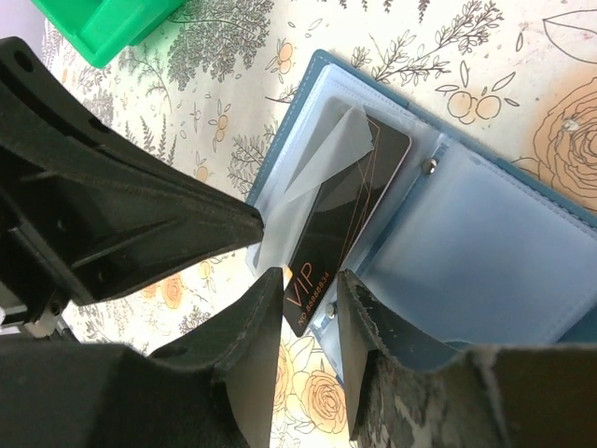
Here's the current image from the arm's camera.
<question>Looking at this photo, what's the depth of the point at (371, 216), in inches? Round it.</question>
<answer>Around 6 in.</answer>
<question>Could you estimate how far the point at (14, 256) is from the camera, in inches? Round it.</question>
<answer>6 in from the camera.</answer>
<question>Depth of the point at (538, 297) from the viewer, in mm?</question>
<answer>The point at (538, 297) sits about 113 mm away.</answer>
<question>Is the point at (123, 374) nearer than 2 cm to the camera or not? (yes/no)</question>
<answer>no</answer>
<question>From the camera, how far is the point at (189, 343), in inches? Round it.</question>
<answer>3 in or so.</answer>
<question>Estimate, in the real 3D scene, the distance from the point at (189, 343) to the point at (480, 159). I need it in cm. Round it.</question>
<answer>Approximately 11 cm.</answer>
